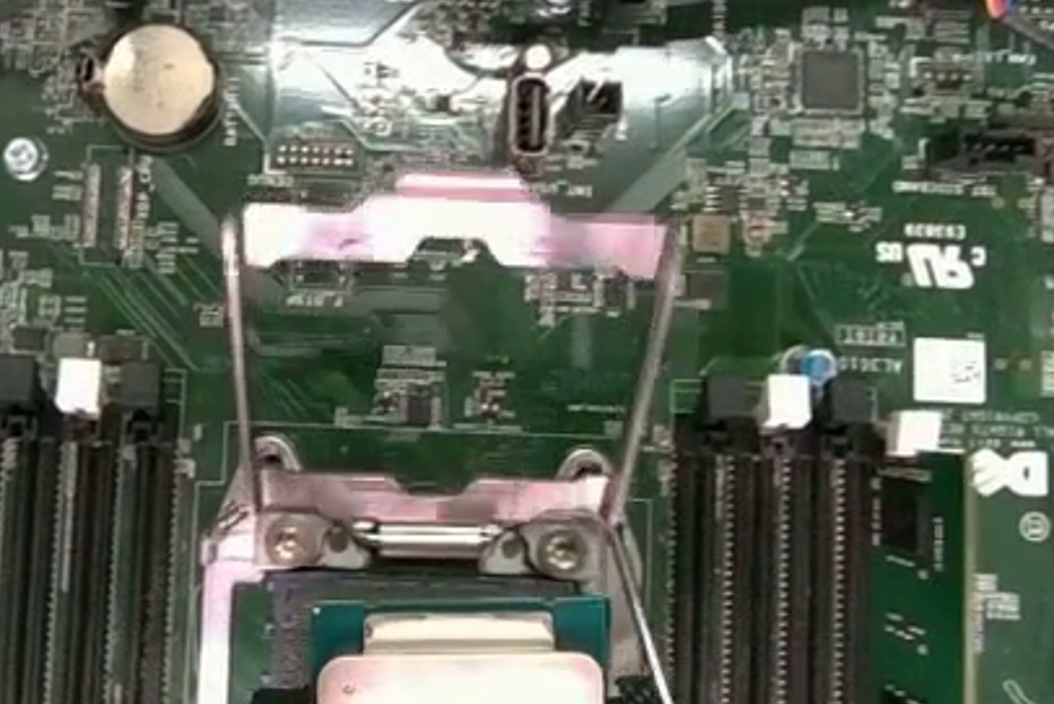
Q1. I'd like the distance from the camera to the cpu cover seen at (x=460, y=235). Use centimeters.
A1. About 18.5 centimeters from the camera.

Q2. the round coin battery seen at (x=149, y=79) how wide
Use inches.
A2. I'd estimate 0.7 inches.

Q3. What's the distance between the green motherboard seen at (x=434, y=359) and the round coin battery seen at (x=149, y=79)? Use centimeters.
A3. Roughly 7.0 centimeters.

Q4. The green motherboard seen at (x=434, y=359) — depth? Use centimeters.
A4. Around 18.3 centimeters.

